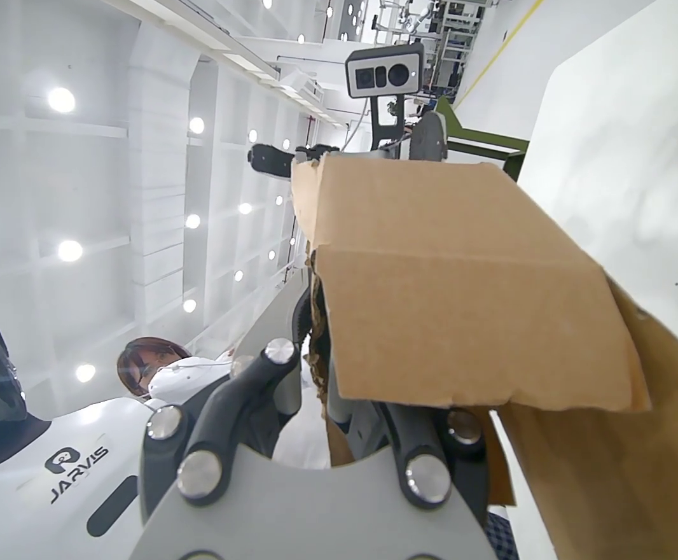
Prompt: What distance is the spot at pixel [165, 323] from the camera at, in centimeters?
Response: 457.8

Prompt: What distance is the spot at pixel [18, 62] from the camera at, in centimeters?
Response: 232.5

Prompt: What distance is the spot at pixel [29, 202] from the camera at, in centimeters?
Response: 284.8

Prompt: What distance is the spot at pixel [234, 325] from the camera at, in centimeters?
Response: 601.4

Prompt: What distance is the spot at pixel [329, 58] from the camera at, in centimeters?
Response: 395.2

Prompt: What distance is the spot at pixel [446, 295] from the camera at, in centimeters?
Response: 7.3

